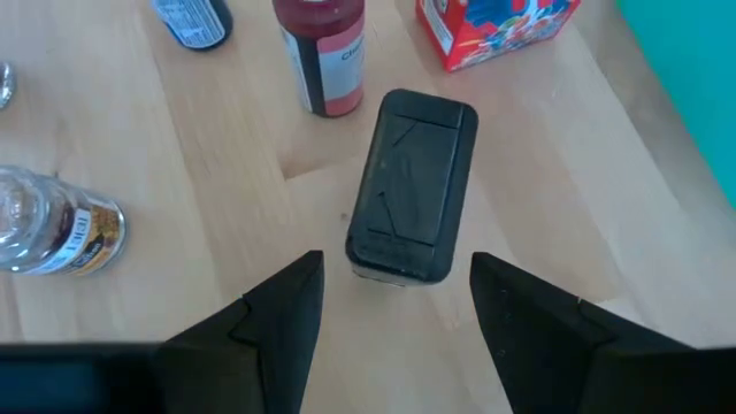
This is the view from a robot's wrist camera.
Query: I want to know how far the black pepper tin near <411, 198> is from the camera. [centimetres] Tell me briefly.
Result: Relative to the camera, the black pepper tin near <411, 198> sits at a depth of 10.9cm.
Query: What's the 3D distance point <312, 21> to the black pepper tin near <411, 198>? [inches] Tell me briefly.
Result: Measured point to point, point <312, 21> and the black pepper tin near <411, 198> are 2.9in apart.
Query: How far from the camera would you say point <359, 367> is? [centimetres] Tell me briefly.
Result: Along the camera's viewing axis, point <359, 367> is 17.6cm out.
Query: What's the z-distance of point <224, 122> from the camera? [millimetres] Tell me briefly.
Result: The depth of point <224, 122> is 203mm.
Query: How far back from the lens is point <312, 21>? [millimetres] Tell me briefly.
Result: The estimated depth of point <312, 21> from the camera is 129mm.
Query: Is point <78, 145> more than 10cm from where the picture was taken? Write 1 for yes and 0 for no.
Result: 1
